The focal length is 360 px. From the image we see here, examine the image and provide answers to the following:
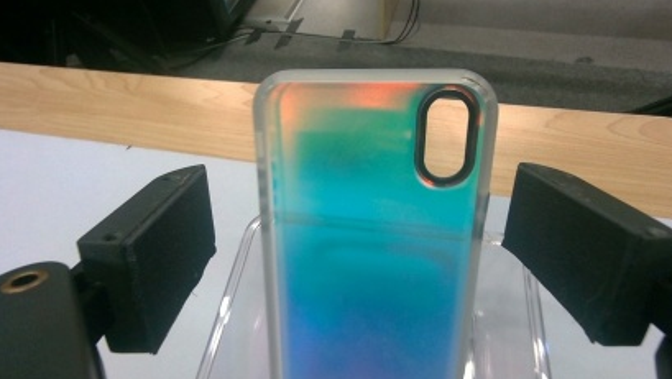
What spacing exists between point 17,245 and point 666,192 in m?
0.42

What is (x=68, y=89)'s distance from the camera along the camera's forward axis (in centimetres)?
35.5

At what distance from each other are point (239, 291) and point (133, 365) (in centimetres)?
6.2

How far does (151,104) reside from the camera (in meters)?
0.33

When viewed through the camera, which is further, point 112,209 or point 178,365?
point 112,209

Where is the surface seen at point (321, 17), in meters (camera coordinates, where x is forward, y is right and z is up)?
(1.644, -0.068, 0.796)

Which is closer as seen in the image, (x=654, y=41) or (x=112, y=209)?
(x=112, y=209)

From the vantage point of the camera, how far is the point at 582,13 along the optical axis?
1.43 m

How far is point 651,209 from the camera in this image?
22.3 cm

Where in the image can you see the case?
(373, 258)

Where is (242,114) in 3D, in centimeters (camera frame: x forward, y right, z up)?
(30.8, -8.1, 6.5)

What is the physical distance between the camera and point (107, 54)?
1.30 m

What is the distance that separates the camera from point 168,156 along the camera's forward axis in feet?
0.85

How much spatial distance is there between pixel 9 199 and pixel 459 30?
5.278 feet

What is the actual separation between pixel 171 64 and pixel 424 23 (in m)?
1.09

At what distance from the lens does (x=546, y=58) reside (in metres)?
1.34

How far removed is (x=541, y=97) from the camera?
1235 mm

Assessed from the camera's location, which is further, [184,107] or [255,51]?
[255,51]
